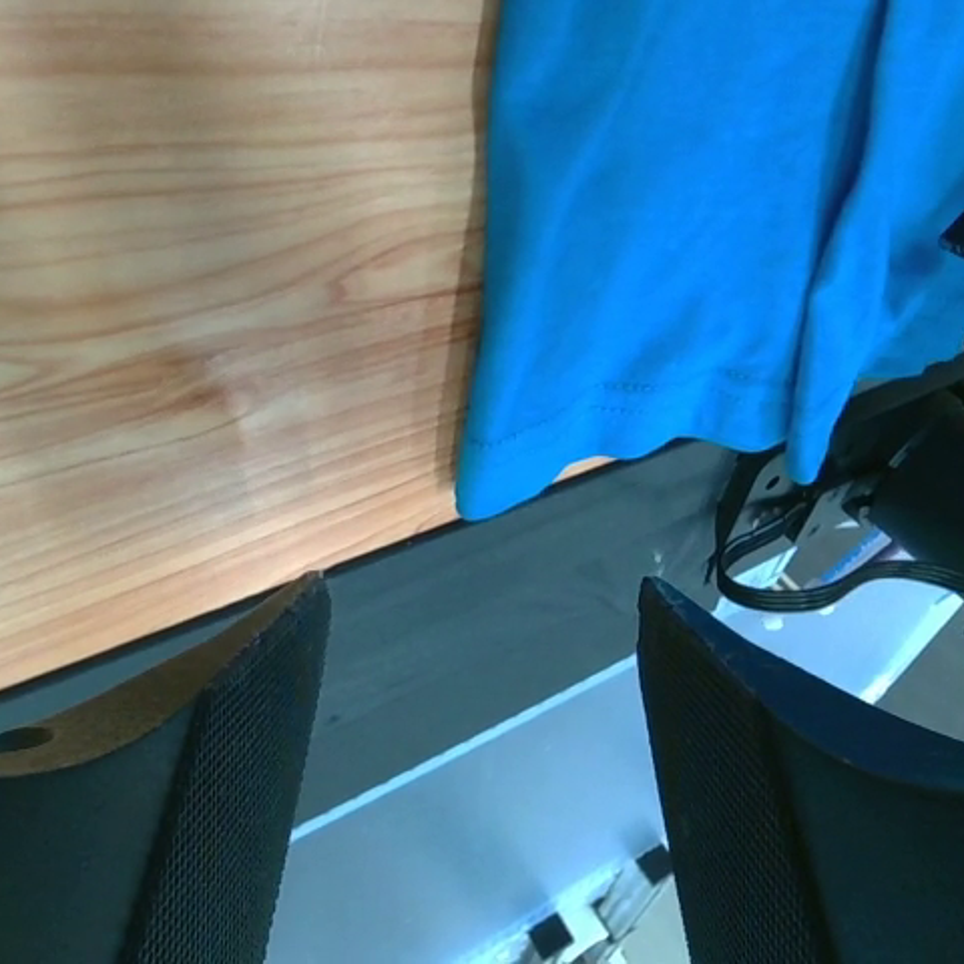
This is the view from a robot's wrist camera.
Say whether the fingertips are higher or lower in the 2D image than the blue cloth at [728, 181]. The fingertips are lower in the 2D image.
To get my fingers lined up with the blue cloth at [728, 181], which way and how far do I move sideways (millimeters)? 50 millimeters to the right, more or less.
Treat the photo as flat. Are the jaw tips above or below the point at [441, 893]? In the photo, the jaw tips are above the point at [441, 893].
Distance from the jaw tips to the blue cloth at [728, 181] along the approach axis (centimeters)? Approx. 7 centimeters.
